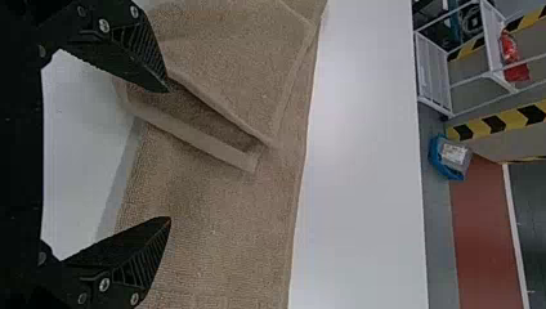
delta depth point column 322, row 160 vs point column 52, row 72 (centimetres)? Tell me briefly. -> 11.4 cm more distance.
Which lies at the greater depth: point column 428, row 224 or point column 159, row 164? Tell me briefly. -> point column 428, row 224
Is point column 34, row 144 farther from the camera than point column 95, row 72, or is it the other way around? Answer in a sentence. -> It would be point column 95, row 72.
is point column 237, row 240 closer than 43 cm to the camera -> yes
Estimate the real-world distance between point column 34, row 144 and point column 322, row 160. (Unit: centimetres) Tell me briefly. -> 27.7 cm or so.
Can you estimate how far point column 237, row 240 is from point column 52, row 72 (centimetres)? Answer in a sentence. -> My estimate is 20.7 cm.
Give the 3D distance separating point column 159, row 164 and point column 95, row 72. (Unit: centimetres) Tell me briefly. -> Around 9.5 cm.
